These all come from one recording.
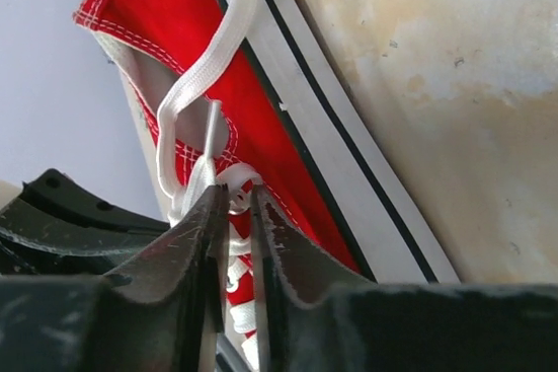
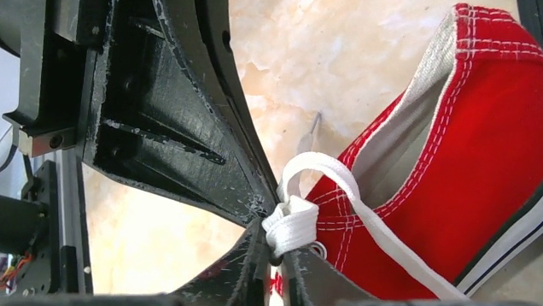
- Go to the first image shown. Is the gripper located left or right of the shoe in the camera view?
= right
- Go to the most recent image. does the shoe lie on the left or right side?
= right
